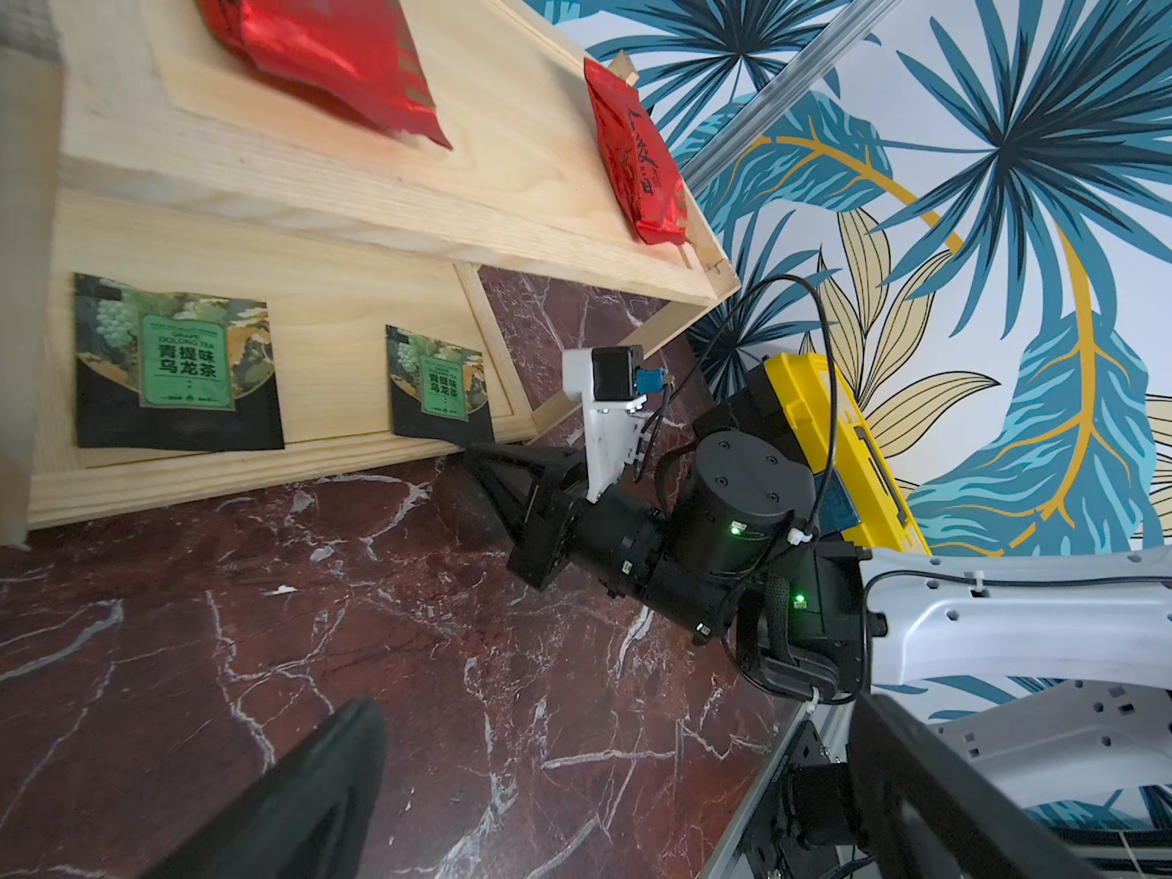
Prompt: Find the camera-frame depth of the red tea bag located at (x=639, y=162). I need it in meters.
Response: 0.267 meters

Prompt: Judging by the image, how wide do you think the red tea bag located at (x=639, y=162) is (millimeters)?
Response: 35 millimeters

